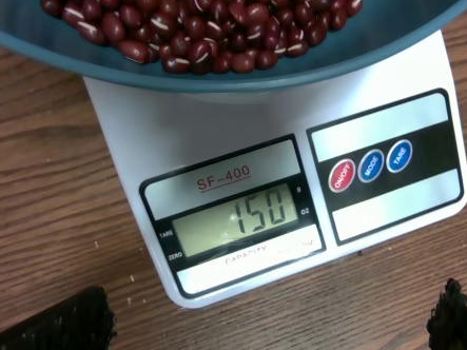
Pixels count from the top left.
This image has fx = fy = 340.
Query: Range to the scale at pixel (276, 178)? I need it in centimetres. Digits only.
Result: 14.8
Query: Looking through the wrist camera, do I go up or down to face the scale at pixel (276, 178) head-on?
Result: up
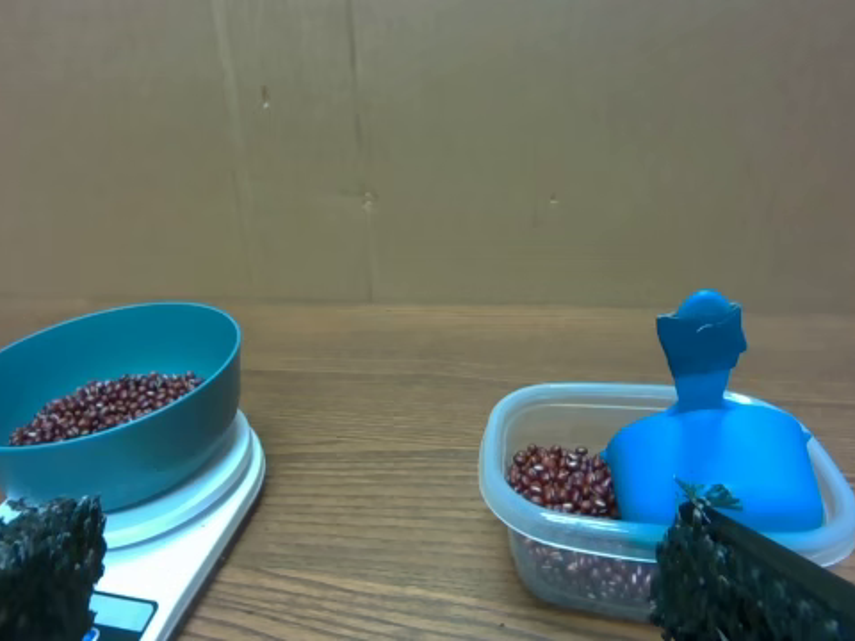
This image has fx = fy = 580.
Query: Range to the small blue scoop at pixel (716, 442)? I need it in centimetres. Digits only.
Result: 23.9
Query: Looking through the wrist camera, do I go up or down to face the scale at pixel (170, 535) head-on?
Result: down
